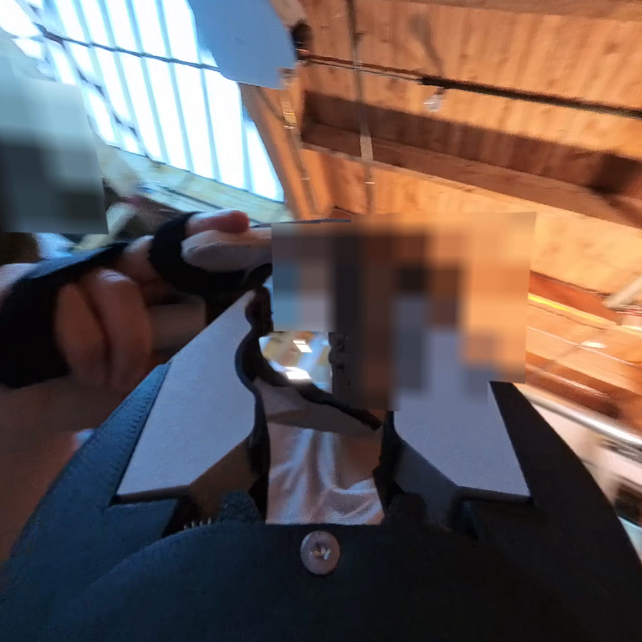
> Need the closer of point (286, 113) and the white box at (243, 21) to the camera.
The white box at (243, 21), I think.
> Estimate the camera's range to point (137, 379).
The camera is 15 cm from point (137, 379).
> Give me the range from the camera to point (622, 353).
Depth: 370 cm.
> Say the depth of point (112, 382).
About 15 cm from the camera.
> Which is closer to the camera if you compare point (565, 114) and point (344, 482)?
That would be point (344, 482).
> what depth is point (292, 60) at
Estimated at 185 cm.
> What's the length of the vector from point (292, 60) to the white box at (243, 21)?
Approximately 31 cm.
